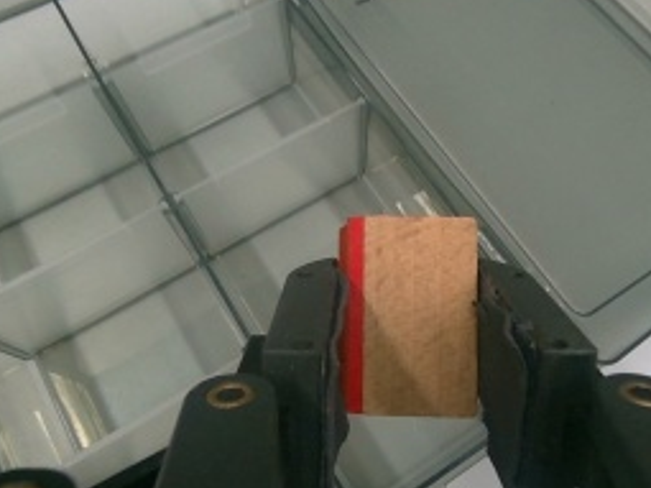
distance from the box at pixel (113, 205) to point (501, 417) - 6in
the box at pixel (113, 205) observed depth - 8in
point (399, 272) distance from lens - 3in
closer: point (501, 417) or point (463, 182) - Point (501, 417)
range to point (493, 111) - 8in
point (463, 182) ↔ point (626, 215) distance - 2in
